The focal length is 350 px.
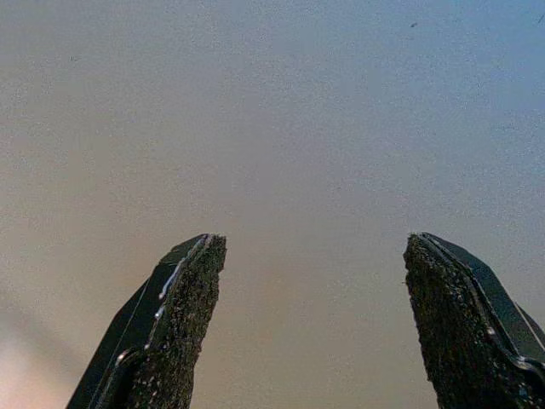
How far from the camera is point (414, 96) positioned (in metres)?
0.217

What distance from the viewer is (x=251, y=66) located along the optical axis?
0.734 ft

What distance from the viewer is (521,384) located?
0.065m

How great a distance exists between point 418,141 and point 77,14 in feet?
0.786

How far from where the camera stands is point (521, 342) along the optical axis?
65 millimetres

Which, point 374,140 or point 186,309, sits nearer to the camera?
point 186,309

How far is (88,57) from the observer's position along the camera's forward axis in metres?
0.239

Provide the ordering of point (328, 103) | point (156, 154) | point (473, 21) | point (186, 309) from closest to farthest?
point (186, 309), point (473, 21), point (328, 103), point (156, 154)

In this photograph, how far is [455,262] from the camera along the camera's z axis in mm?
87

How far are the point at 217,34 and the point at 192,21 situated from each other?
0.056 feet

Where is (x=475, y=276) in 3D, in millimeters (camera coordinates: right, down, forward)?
(47, 17, 80)

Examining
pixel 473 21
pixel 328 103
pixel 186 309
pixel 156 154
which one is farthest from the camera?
pixel 156 154

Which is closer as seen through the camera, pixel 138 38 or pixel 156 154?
pixel 138 38

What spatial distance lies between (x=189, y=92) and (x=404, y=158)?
0.159 meters

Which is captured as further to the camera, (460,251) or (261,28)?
(261,28)

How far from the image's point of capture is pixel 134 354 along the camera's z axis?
6.5 cm

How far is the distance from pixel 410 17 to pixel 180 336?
0.199m

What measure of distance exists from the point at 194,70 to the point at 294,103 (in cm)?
7.1

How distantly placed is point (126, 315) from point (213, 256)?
0.035 metres

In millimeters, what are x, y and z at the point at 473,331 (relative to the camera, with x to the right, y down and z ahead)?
(42, 27, 72)

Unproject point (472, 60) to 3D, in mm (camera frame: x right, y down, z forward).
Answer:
(114, -83, 199)

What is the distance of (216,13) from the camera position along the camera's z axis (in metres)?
0.208

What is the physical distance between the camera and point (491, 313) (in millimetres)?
71
